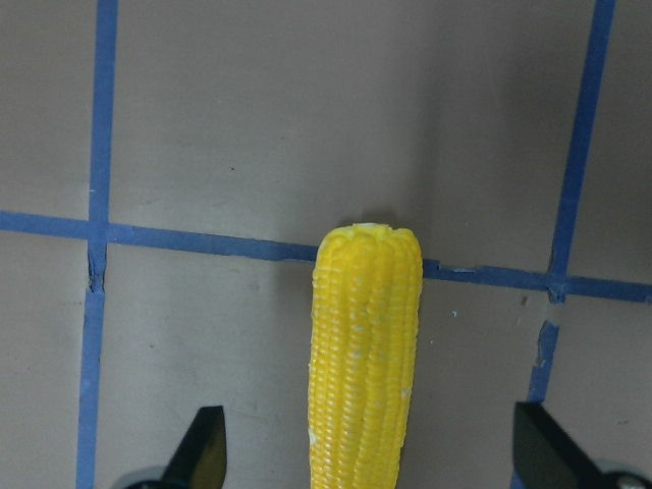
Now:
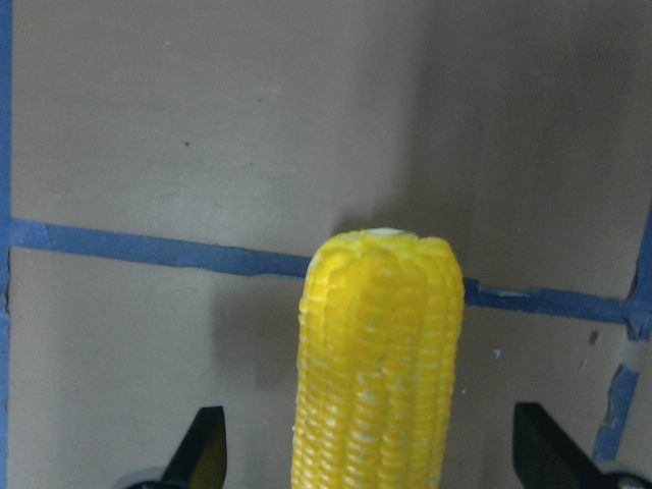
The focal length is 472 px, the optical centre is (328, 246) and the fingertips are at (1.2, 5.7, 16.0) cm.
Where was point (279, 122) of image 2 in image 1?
[296, 153]
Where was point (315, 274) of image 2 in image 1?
[323, 252]
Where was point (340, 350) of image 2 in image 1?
[339, 299]
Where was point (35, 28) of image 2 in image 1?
[128, 93]
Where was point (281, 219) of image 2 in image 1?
[298, 220]
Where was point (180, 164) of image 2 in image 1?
[228, 183]
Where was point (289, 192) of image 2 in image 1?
[303, 200]
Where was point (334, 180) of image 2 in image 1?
[335, 192]
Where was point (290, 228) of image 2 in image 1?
[305, 226]
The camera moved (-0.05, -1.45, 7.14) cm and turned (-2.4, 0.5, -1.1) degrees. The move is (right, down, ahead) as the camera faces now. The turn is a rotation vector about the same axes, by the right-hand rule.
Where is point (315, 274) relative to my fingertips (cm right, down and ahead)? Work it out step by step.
In image 1: (323, 252)
Lens distortion: small
Corrected for the turn = (323, 252) rotated by (2.4, -0.5, 1.1) degrees = (319, 232)
Shift in y = 232 − 274 = -42 px
Pixels from centre = 232 − 246 = -14 px
Depth = (focal length × move down − pixels from centre × move ahead) ÷ shift = (472 × (-1.45) − (-14) × 7.14) ÷ (-42) = (-684.4 − (-99.96)) ÷ (-42) = -584.44 ÷ (-42) = 13.9 cm
Right of the camera = (x − centre x) × depth ÷ focal length = (315 − 328) × 13.9 ÷ 472 = -0.4 cm
Down from the camera = (y − centre y) × depth ÷ focal length = (274 − 246) × 13.9 ÷ 472 = 0.8 cm
From the fingertips = (right, down, depth) − fingertips = (-0.4, 0.8, 13.9) − (1.2, 5.7, 16.0) = (-1.6, -4.9, -2.1) cm
Between the fingers? no
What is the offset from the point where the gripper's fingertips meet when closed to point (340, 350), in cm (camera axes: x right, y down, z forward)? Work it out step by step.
In image 1: (339, 299)
Lens distortion: small
Corrected for the turn = (339, 299) rotated by (2.4, -0.5, 1.1) degrees = (334, 279)
Shift in y = 279 − 350 = -71 px
Pixels from centre = 279 − 246 = 33 px
Depth = (focal length × move down − pixels from centre × move ahead) ÷ shift = (472 × (-1.45) − 33 × 7.14) ÷ (-71) = (-684.4 − 235.62) ÷ (-71) = -920.02 ÷ (-71) = 13.0 cm
Right of the camera = (x − centre x) × depth ÷ focal length = (340 − 328) × 13.0 ÷ 472 = 0.3 cm
Down from the camera = (y − centre y) × depth ÷ focal length = (350 − 246) × 13.0 ÷ 472 = 2.9 cm
From the fingertips = (right, down, depth) − fingertips = (0.3, 2.9, 13.0) − (1.2, 5.7, 16.0) = (-0.9, -2.8, -3.0) cm
Between the fingers? no
